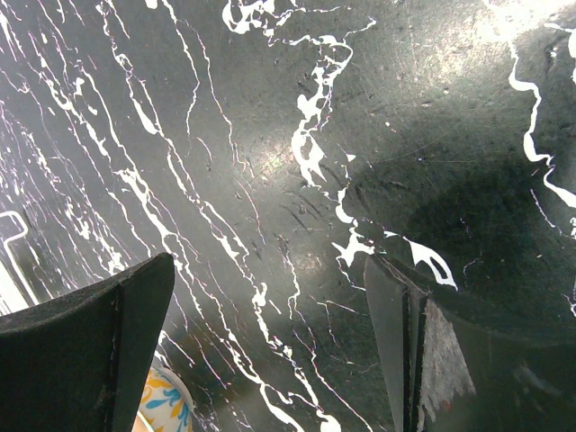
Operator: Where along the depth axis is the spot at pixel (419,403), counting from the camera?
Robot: Roughly 9 cm
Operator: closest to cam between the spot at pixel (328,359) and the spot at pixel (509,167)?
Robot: The spot at pixel (509,167)
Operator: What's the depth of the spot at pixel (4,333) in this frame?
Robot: Roughly 6 cm
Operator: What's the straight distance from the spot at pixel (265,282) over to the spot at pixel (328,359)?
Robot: Roughly 6 cm
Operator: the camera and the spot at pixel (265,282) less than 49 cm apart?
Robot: Yep
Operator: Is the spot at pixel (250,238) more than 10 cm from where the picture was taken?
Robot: Yep
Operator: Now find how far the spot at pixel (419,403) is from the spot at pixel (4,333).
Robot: Roughly 9 cm
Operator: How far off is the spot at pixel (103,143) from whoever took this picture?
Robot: Roughly 27 cm
